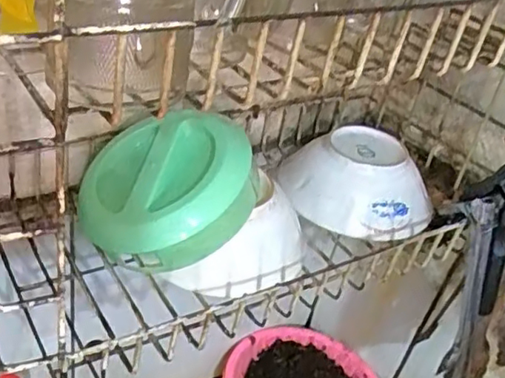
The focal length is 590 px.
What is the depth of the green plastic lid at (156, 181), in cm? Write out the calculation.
Opposite edges: (78, 190), (258, 190)
Actual size ≈ 15.2 cm
Size in the image = 258 − 78 = 180 px
Distance from the camera = focal length × actual size / size in the image = 590 × 15.2 / 180 = 49.8 cm
